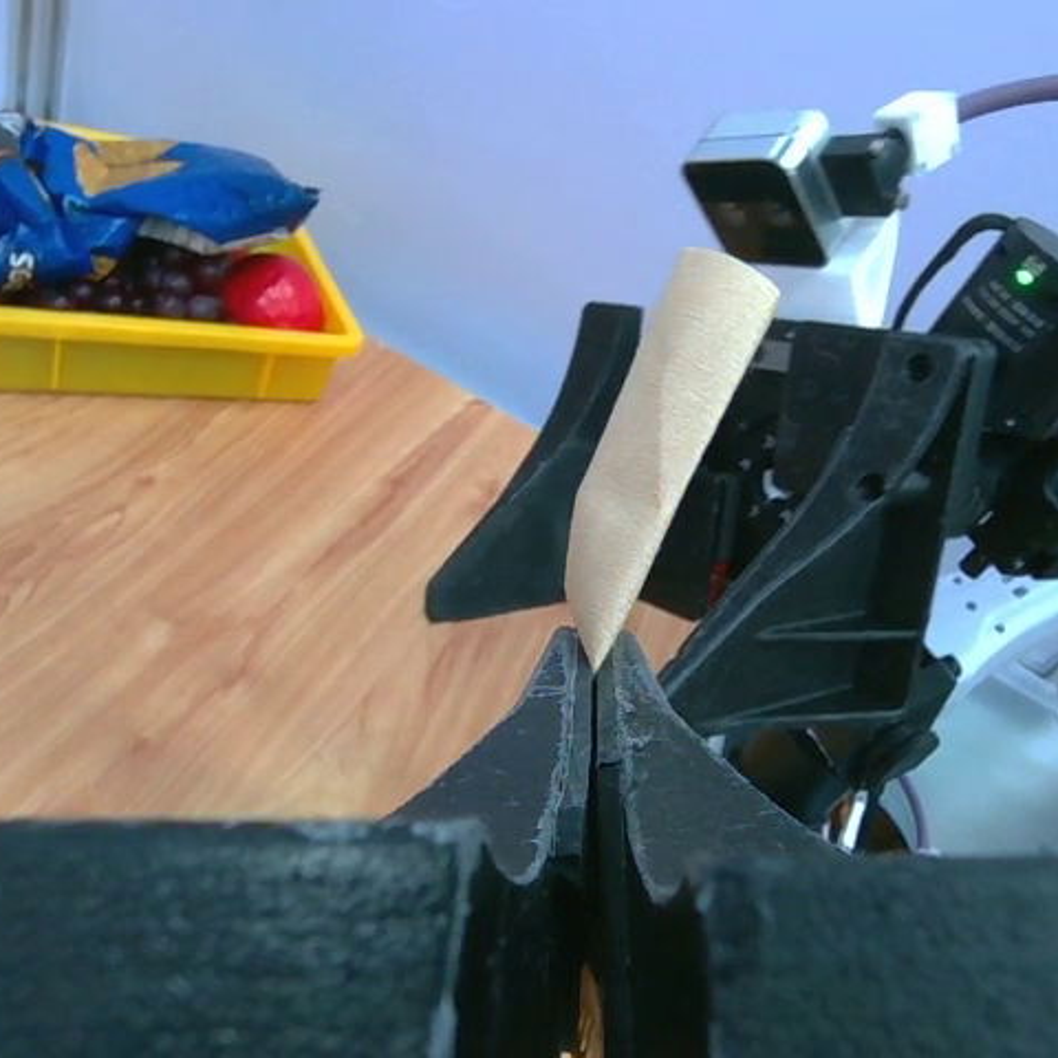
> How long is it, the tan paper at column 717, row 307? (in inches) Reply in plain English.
Approximately 2.1 inches.
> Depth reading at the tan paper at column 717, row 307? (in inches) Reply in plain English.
About 5.3 inches.
